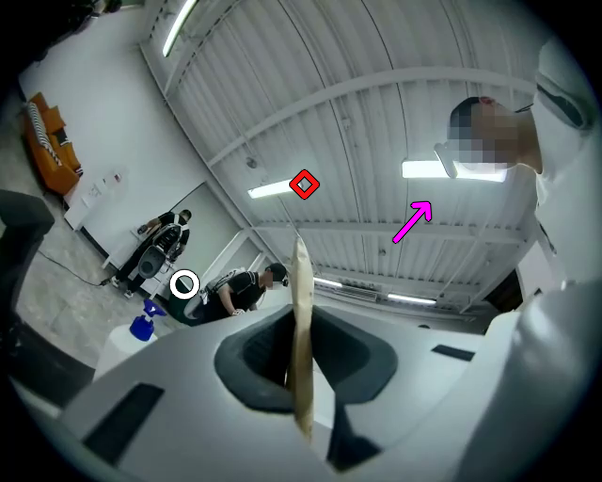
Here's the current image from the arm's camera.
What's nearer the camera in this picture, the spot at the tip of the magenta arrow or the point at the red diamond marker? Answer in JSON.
{"result": "spot at the tip of the magenta arrow"}

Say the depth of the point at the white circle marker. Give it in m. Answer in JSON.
{"result_m": 2.04}

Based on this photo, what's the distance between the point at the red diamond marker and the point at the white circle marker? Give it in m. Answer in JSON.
{"result_m": 2.70}

